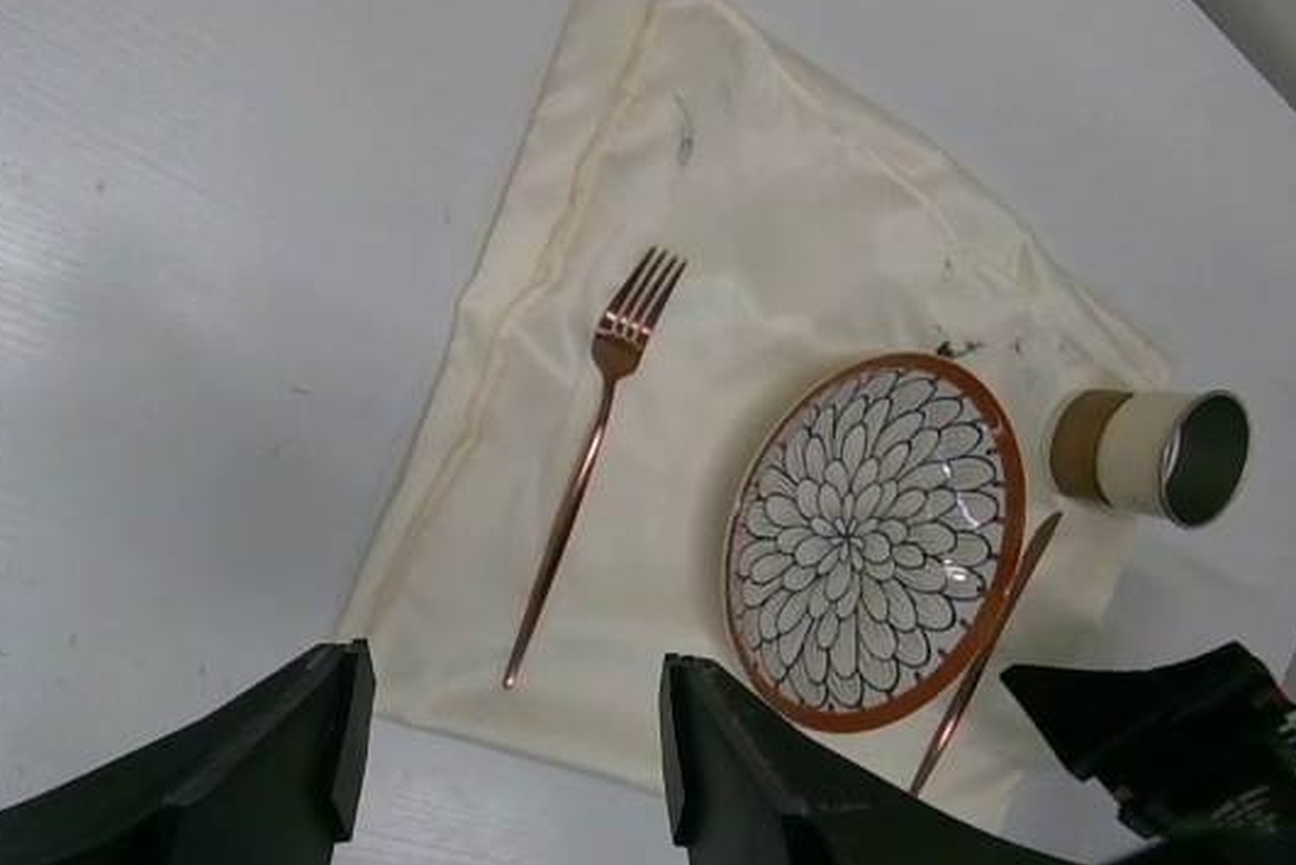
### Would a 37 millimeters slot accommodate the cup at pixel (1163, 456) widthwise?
No.

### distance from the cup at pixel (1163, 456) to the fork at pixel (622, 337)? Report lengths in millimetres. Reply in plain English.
The real-world distance between the cup at pixel (1163, 456) and the fork at pixel (622, 337) is approximately 316 millimeters.

